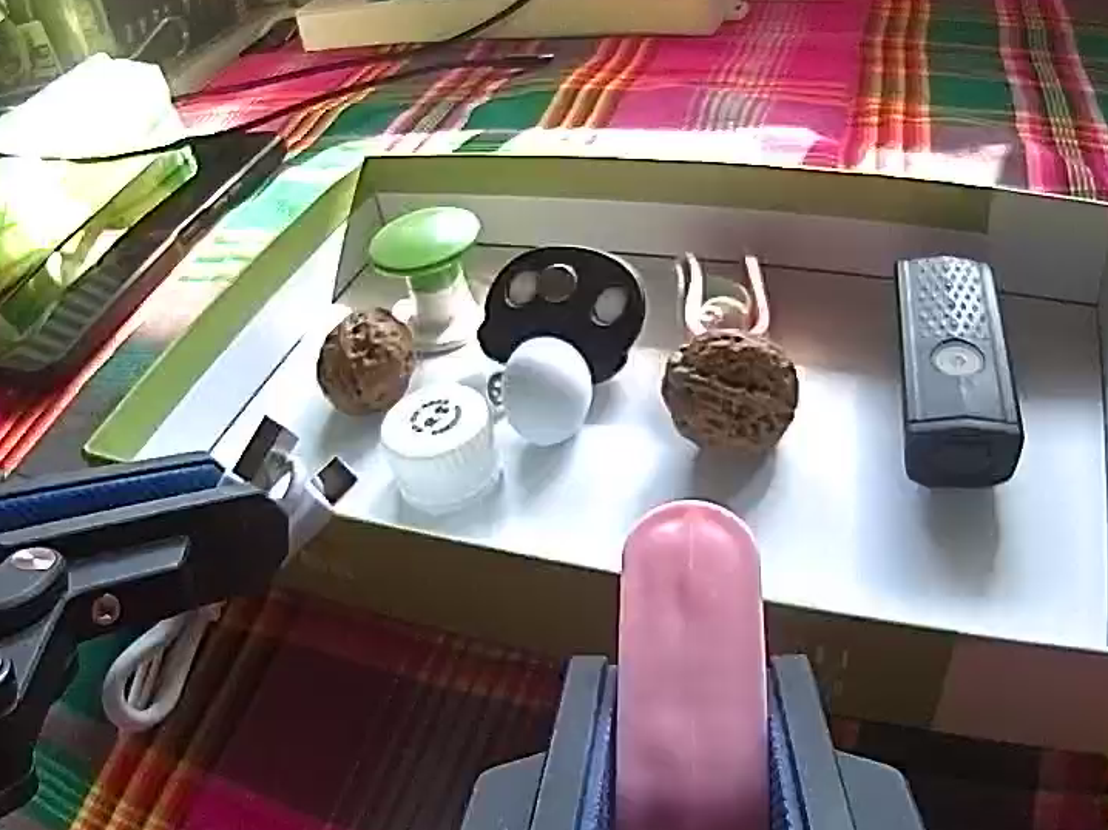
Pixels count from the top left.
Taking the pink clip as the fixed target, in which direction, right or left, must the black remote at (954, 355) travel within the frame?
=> Left
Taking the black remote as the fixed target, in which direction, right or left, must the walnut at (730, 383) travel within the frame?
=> Right
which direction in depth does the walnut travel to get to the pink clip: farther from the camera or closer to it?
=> Closer
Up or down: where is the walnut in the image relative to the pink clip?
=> Up
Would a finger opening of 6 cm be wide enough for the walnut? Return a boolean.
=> True
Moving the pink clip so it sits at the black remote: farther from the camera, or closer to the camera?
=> Farther
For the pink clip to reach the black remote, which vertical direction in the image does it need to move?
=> Up
